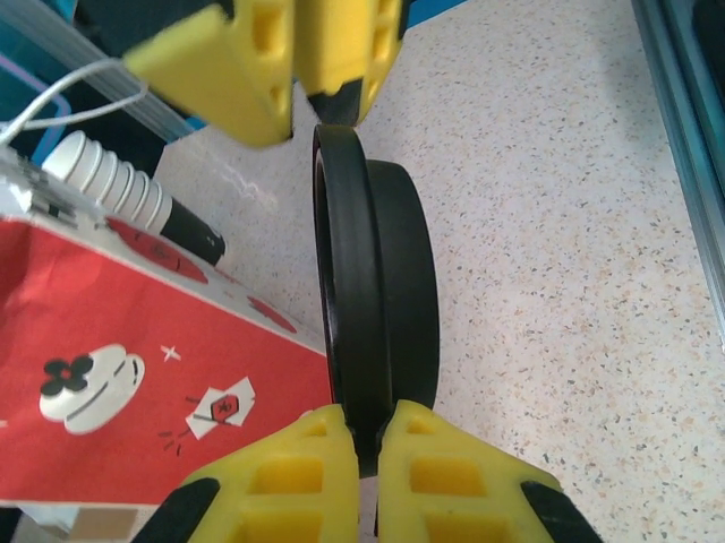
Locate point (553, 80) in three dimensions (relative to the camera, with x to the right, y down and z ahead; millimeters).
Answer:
(166, -165, 380)

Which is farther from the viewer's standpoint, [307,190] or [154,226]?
[307,190]

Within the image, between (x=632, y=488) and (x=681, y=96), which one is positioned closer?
(x=632, y=488)

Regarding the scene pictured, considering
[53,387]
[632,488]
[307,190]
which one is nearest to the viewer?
[53,387]

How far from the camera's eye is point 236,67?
97 mm

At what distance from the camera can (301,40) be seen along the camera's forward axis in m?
0.146

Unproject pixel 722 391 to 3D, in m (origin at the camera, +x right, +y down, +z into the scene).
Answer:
(0.191, 0.064, 0.231)

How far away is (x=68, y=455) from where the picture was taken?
0.189 metres

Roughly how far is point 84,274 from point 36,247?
0.062 feet

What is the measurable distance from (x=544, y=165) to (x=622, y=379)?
0.570 ft

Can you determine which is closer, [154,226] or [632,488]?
[632,488]

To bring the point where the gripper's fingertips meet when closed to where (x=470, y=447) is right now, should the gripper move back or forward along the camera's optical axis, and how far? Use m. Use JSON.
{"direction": "back", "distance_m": 0.021}

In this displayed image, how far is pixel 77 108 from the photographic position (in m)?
0.682

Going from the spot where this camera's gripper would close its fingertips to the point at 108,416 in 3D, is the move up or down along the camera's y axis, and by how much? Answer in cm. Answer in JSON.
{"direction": "down", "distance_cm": 3.1}

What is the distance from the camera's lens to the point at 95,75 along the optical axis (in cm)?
69.8

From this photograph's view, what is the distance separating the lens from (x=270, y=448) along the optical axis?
0.234 feet

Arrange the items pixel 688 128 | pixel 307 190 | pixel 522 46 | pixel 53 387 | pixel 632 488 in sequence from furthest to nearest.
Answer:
pixel 307 190
pixel 522 46
pixel 688 128
pixel 632 488
pixel 53 387

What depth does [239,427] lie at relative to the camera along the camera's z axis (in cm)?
25.2

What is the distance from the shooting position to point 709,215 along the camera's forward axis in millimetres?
271

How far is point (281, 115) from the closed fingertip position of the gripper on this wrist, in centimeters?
8.1

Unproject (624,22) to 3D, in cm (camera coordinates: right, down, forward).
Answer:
(22.1, -21.0, 36.7)

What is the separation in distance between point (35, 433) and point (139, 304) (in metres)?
0.065

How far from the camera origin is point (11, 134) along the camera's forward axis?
185 mm

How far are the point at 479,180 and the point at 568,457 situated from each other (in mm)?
224

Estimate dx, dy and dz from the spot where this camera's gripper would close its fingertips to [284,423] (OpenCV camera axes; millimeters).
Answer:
(-50, 62, 184)

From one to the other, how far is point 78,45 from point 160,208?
0.421 metres

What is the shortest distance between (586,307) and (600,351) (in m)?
0.030
